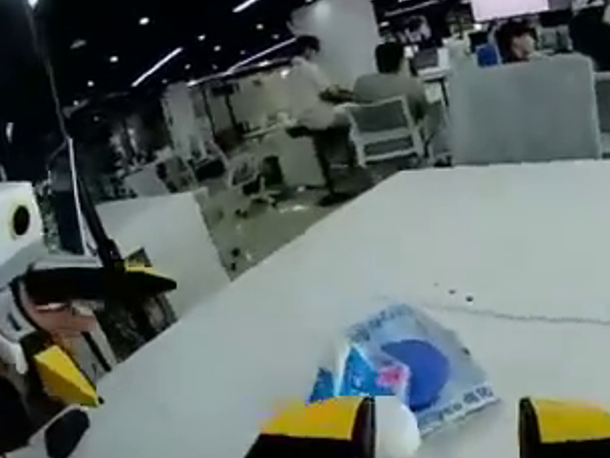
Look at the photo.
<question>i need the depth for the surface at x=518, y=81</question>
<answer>Roughly 1.03 m.</answer>
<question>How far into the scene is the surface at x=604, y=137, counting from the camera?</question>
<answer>Approximately 1.42 m.</answer>
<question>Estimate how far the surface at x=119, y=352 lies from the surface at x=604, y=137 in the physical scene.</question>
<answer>~2.40 m</answer>
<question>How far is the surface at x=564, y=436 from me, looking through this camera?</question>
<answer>0.07 m.</answer>
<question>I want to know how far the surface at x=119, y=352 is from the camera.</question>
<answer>The camera is 1.85 m from the surface at x=119, y=352.</answer>
